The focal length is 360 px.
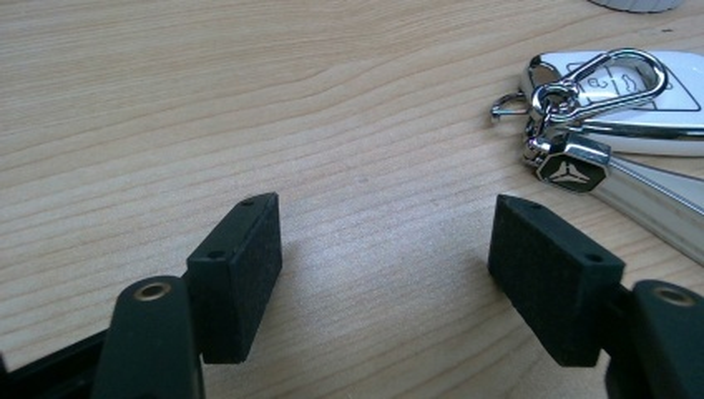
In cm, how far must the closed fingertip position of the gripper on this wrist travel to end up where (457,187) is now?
2.9

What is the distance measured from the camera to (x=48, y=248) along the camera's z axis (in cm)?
10.7

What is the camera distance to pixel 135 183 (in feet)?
0.391

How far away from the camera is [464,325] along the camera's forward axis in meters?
0.098

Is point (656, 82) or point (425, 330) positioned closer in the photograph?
point (425, 330)

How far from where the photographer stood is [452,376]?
0.299ft

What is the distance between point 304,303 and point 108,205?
7.2 cm

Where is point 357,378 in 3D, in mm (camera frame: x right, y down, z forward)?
(1, 45, 91)

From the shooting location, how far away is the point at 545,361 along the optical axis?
93 mm

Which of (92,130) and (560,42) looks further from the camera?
(560,42)

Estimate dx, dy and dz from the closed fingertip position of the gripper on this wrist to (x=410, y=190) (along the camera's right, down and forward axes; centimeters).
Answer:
(1.0, -1.1, 0.5)

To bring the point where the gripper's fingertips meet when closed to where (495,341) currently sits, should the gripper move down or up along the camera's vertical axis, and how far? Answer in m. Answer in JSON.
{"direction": "down", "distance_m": 0.030}

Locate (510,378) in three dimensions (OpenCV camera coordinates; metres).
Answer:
(0.040, 0.045, 0.091)

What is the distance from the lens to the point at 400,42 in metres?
0.157

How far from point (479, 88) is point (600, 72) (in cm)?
4.1

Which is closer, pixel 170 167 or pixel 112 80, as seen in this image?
pixel 170 167

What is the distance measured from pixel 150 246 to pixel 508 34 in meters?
0.167

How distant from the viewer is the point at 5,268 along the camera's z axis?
0.104 metres

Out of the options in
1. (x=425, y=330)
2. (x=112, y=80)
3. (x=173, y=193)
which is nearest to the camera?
(x=425, y=330)

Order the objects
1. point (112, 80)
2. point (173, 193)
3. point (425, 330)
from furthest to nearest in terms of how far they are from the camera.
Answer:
point (112, 80) > point (173, 193) > point (425, 330)

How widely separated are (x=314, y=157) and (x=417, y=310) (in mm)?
61

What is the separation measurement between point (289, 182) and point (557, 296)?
0.083 m

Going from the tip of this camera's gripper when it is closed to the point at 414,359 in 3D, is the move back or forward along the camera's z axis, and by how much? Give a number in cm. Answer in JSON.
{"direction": "back", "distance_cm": 2.0}

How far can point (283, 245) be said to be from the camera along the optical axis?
0.109 metres

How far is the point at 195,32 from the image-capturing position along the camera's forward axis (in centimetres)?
15.9

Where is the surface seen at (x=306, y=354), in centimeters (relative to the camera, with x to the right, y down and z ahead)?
(-1.2, 4.0, 9.4)

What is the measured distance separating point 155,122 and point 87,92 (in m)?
0.035
